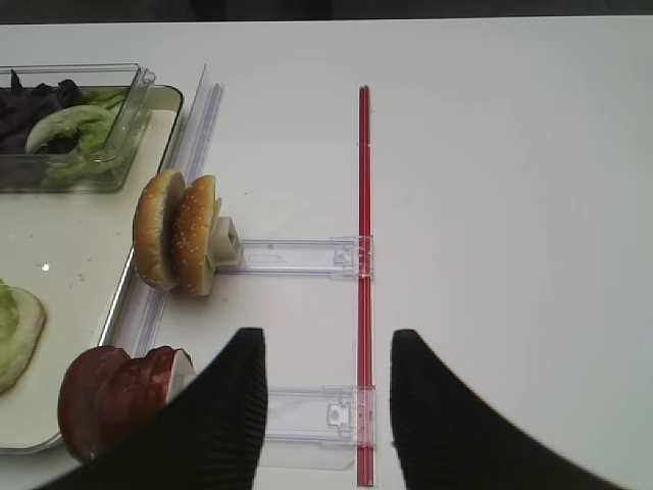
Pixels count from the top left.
Input: what is distance of the surface at (85, 345) to the camera
(A) 37.2 cm (B) 78.2 cm
Output: (A)
Input: what is distance of the surface at (59, 234) to the camera
(A) 43.8 cm (B) 27.3 cm
Output: (A)
Input: what is distance of the surface at (160, 161) to the camera
(A) 21.9 cm (B) 98.2 cm (C) 10.3 cm (D) 46.3 cm
Output: (D)
Input: what is distance of the surface at (555, 150) to the camera
(A) 112.0 cm (B) 73.4 cm (C) 31.5 cm (D) 48.1 cm
Output: (D)
Input: what is distance of the surface at (117, 112) to the camera
(A) 49.6 cm (B) 25.9 cm
Output: (A)
Input: what is distance of the surface at (599, 40) to the camera
(A) 33.3 cm (B) 59.1 cm
Output: (B)
Input: What's the distance from my viewpoint to the surface at (246, 41)?
(A) 16.3 cm (B) 39.5 cm (C) 25.4 cm (D) 61.5 cm
Output: (D)
Input: Checking: how far is the surface at (85, 345) from the surface at (59, 234)?
(A) 37.1 cm (B) 11.8 cm (C) 6.7 cm (D) 20.9 cm
Output: (B)
